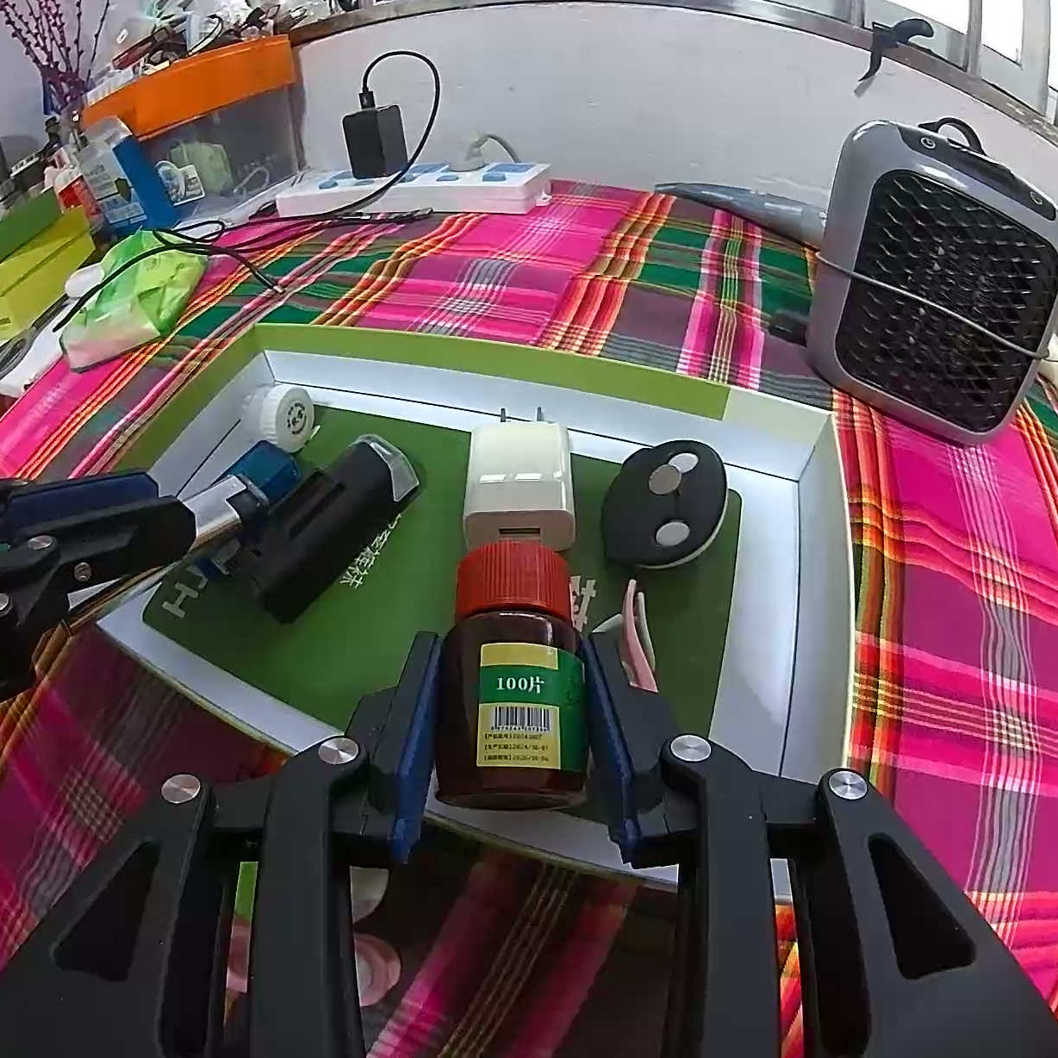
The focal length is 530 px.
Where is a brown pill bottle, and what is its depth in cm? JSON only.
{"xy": [513, 698], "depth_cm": 9.4}
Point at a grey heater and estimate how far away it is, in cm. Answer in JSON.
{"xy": [905, 212], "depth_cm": 13.1}
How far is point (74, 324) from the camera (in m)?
0.256
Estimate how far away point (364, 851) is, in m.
0.065
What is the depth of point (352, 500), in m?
0.157
